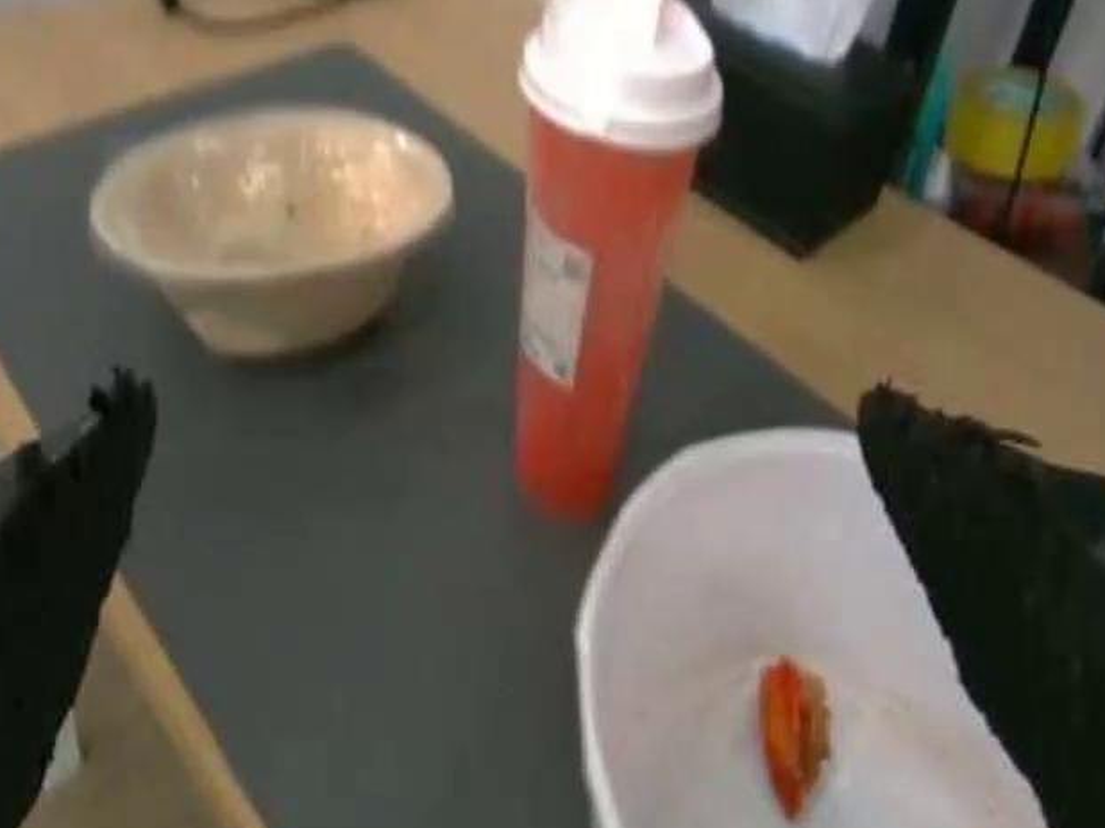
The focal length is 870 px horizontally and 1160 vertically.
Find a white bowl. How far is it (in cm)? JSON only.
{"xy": [278, 220], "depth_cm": 57.0}
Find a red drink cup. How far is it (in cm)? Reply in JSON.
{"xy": [623, 122], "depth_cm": 35.1}
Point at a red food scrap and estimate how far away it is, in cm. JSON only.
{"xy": [791, 694], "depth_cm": 37.7}
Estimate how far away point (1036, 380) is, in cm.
58.3
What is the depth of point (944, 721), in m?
0.381
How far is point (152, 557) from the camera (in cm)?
43.8
